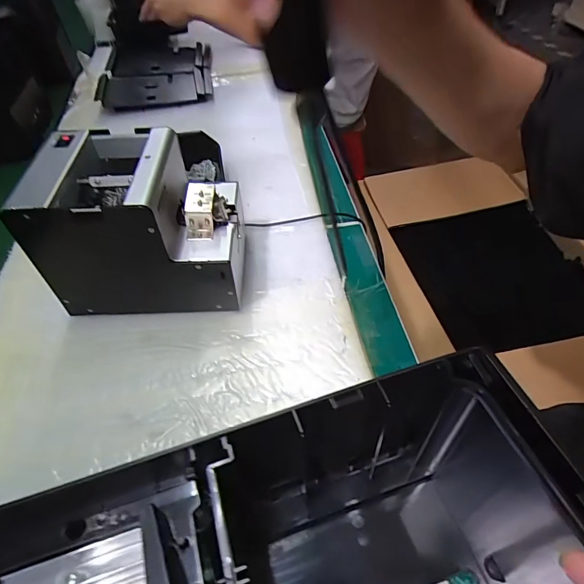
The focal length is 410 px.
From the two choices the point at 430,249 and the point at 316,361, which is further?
the point at 430,249

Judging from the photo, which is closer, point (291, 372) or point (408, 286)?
point (291, 372)

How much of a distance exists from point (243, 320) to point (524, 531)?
0.287m

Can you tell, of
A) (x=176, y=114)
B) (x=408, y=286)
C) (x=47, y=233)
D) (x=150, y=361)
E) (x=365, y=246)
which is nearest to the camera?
(x=47, y=233)

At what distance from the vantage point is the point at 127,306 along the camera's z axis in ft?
1.392

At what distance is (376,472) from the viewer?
0.308 meters

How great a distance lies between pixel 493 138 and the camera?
324mm

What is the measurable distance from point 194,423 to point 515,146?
0.350 m

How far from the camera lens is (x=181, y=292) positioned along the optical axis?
40.9 cm

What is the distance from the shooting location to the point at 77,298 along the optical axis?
41.3 centimetres

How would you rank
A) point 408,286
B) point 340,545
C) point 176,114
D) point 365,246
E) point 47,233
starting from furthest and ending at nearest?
1. point 408,286
2. point 176,114
3. point 365,246
4. point 47,233
5. point 340,545

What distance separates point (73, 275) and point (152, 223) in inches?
4.32

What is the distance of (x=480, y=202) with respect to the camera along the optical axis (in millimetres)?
1199

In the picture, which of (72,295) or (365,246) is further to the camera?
(365,246)

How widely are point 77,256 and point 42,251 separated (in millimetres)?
28

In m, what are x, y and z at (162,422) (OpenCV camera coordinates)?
(-0.113, 0.114, 0.357)

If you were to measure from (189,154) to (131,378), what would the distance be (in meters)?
0.327

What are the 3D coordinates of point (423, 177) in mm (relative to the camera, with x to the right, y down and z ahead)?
(366, -318, 1159)

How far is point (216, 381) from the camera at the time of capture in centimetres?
37.9

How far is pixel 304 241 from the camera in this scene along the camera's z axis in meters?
0.496

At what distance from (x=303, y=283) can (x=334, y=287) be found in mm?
35

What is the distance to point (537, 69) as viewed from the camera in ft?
0.996

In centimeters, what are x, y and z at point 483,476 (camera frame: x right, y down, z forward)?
(13.8, 13.3, 29.5)
